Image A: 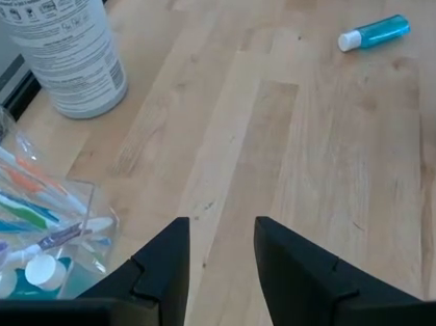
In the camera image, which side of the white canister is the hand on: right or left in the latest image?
Right
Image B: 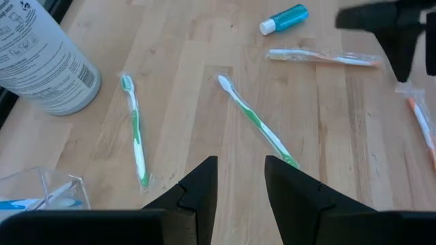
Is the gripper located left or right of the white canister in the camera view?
Right
